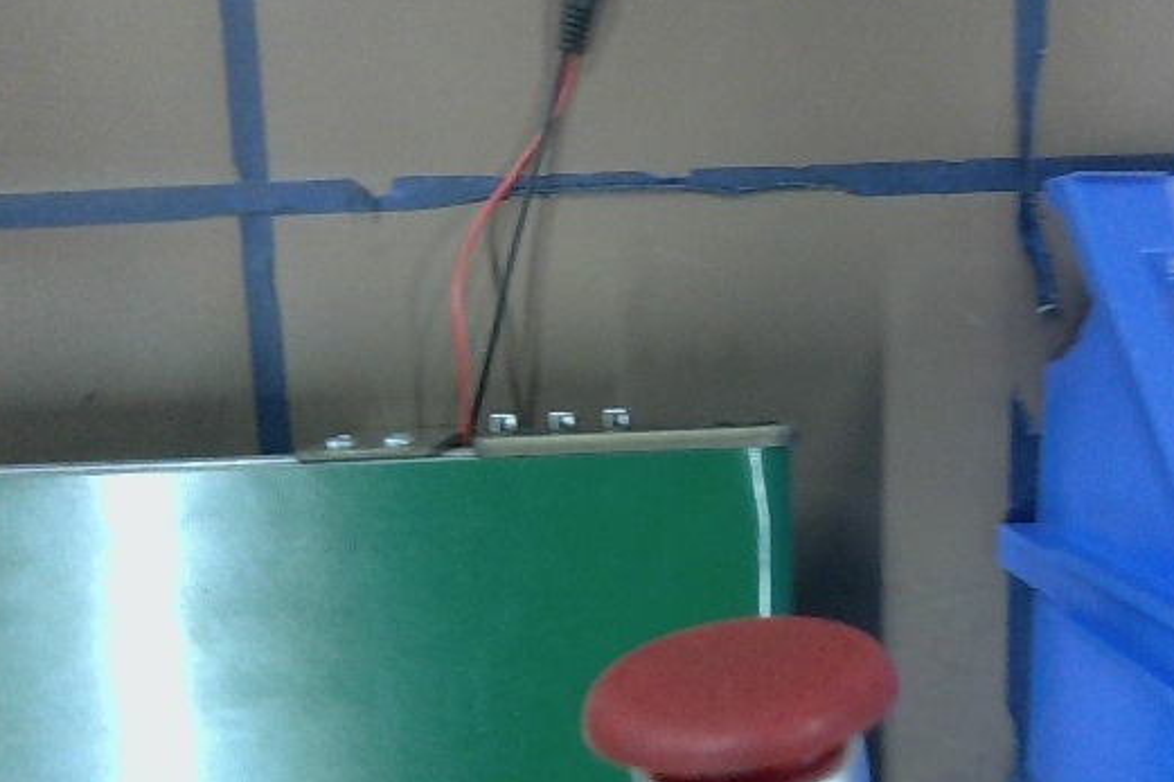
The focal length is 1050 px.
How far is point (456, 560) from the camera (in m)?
0.275
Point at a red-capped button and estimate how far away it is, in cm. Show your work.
Pixel: (715, 706)
Edges: (586, 710), (892, 699)
Span in pixels = √((892 − 586)² + (710 − 699)²) = 306 px
True span ≈ 4.1 cm
Distance = focal length × true span ÷ span in pixels = 1050 × 4.1 ÷ 306 = 14.1 cm
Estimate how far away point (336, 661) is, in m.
0.277
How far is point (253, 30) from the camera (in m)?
0.321
